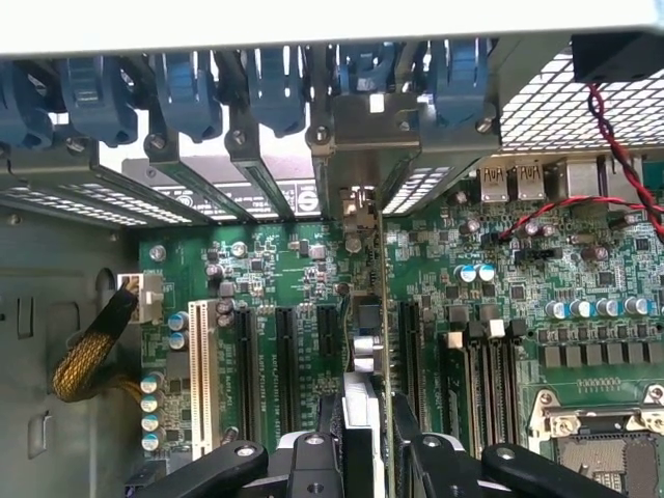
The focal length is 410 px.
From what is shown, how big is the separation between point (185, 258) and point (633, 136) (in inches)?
8.21

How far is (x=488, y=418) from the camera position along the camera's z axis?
0.660 feet

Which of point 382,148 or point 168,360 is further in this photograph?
point 168,360

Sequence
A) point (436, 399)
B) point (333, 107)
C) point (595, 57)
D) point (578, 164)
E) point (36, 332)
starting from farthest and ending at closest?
1. point (436, 399)
2. point (578, 164)
3. point (36, 332)
4. point (333, 107)
5. point (595, 57)

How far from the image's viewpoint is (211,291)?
0.209m

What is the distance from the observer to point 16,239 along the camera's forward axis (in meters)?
0.138

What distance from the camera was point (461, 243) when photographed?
8.28 inches

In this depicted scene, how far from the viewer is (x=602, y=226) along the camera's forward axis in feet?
0.691

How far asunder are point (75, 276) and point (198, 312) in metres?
0.054

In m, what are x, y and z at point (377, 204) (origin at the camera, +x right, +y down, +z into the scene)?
(0.019, -0.020, 0.168)

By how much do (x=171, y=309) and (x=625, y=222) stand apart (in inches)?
9.13

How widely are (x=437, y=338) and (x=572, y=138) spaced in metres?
0.109

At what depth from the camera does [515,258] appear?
0.209 meters

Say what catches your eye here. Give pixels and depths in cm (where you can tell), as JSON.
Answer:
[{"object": "motherboard", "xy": [281, 270], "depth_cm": 21.0}, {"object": "blue retention clips", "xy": [275, 87], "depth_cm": 8.8}, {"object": "red-and-black wire", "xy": [605, 127]}, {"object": "gpu", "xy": [363, 348]}]

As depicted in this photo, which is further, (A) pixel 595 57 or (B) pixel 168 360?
(B) pixel 168 360

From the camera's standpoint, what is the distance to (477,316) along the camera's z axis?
0.681 ft

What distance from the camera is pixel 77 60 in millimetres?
85

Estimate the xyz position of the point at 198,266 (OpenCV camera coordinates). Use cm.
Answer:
(-6.8, 0.6, 21.0)
